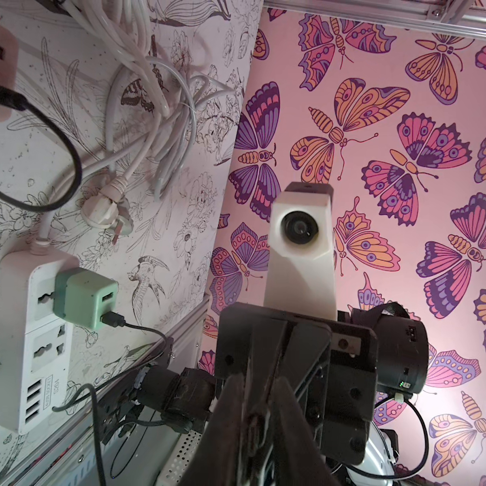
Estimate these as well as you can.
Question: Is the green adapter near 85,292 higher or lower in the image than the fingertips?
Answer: higher

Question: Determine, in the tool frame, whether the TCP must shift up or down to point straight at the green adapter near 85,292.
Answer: down

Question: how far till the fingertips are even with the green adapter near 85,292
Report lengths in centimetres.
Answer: 12.7

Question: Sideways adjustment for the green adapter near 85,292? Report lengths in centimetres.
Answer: left 15.0

